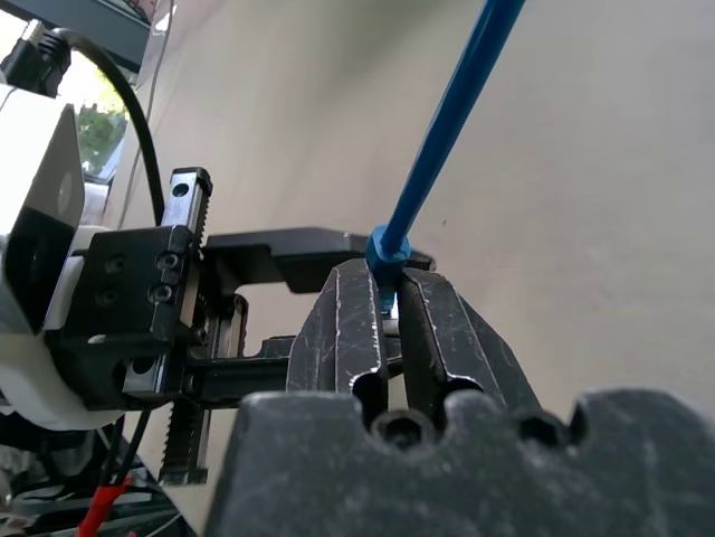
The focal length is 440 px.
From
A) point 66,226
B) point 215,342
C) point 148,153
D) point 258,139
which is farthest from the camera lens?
point 258,139

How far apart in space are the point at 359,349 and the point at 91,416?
99 mm

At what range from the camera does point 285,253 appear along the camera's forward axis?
0.437 ft

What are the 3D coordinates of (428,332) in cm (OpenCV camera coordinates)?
(1.3, 1.0, 7.3)

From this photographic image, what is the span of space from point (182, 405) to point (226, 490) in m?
0.104

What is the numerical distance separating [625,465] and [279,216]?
0.221 meters

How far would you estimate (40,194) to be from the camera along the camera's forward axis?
0.310ft

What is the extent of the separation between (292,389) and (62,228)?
0.280ft

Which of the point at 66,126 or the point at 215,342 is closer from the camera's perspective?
the point at 66,126

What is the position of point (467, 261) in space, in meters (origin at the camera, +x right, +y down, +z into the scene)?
(0.038, -0.003, 0.146)

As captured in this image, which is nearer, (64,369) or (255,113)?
(64,369)

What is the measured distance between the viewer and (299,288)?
146mm

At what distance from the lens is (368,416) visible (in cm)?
6.5

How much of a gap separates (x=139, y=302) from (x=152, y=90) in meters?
0.563

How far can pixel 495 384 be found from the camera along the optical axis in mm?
63

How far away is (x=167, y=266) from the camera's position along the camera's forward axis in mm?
117

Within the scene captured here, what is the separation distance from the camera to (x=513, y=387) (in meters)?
0.064

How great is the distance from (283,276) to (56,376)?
6.6 cm

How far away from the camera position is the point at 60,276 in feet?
0.374

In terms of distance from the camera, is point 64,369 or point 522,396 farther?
point 64,369

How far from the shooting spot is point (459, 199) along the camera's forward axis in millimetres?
154

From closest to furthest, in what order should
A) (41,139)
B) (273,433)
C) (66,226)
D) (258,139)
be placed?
(273,433) → (41,139) → (66,226) → (258,139)

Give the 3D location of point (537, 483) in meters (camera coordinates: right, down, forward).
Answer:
(0.018, 0.020, 0.042)
